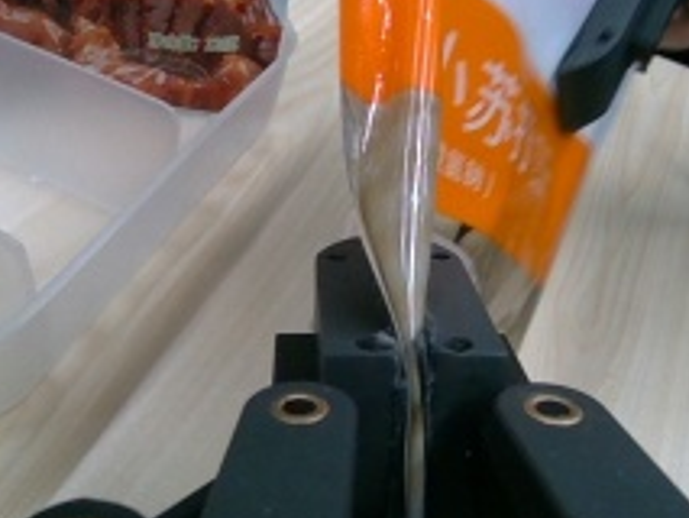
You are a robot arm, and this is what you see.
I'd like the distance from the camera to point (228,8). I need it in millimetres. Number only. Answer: 311
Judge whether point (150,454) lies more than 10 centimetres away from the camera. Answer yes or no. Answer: yes
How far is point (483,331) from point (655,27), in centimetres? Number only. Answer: 10.9
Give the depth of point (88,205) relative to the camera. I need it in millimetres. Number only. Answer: 288
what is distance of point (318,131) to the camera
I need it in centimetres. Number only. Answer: 36.0
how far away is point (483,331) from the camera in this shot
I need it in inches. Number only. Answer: 3.5
